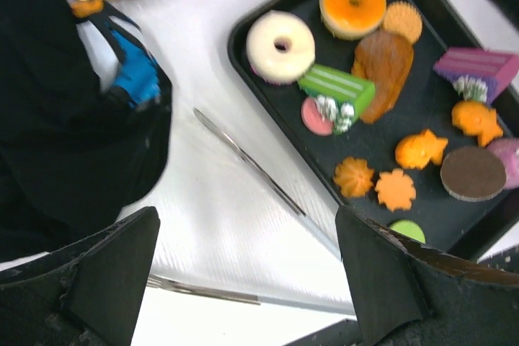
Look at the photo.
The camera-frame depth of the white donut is 30.5 centimeters.
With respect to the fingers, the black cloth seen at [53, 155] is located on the left.
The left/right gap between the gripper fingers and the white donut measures 3.1 centimeters right.
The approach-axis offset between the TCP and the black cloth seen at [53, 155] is 8.4 centimeters.
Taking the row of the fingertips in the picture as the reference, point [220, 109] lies above it.
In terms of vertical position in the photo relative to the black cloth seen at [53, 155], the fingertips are further down.
